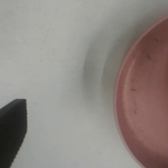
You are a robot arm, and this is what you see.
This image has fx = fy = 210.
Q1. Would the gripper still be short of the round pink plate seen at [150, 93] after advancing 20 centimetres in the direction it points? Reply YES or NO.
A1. NO

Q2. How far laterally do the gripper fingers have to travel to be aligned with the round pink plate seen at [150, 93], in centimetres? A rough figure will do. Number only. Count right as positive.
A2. +6

